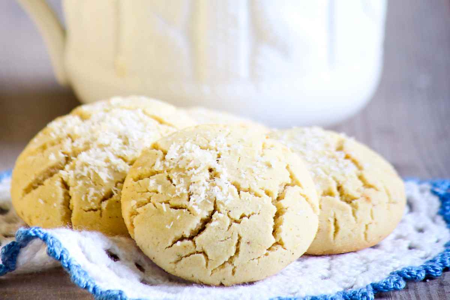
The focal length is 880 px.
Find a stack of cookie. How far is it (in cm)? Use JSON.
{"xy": [205, 188], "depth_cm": 28.4}
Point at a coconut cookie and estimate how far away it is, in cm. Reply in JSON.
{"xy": [220, 204], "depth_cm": 28.1}
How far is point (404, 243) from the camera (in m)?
0.315
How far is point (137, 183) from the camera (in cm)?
28.9
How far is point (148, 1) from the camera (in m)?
0.381
